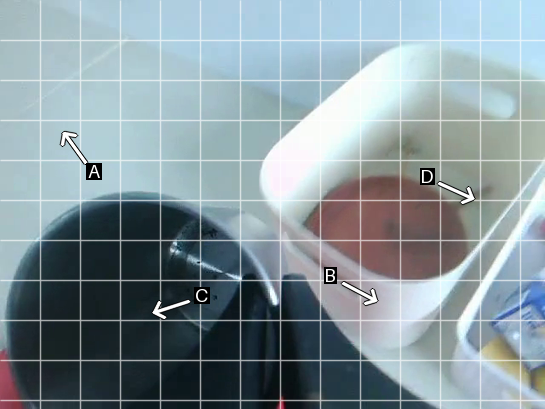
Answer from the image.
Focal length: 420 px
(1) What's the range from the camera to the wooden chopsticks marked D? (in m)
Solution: Approximately 0.466 m.
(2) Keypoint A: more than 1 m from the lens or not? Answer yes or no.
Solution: no
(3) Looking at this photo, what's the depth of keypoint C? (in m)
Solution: Roughly 0.160 m from the viewpoint.
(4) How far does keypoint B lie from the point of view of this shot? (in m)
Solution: It's 0.298 m away.
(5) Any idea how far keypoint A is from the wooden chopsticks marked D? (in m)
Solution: Approximately 0.572 m.
